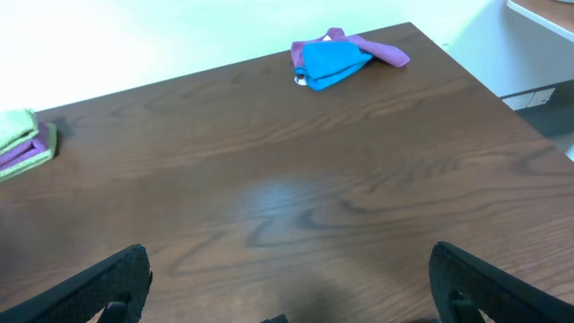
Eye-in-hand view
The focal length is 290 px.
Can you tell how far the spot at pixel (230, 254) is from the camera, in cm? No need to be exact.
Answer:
47 cm
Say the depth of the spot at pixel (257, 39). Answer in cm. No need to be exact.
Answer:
83 cm
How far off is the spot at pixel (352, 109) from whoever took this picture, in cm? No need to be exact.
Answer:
65 cm
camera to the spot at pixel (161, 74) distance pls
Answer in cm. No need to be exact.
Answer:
84 cm
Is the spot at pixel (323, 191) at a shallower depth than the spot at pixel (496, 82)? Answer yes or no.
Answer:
Yes
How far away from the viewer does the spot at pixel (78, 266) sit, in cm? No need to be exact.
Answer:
50 cm
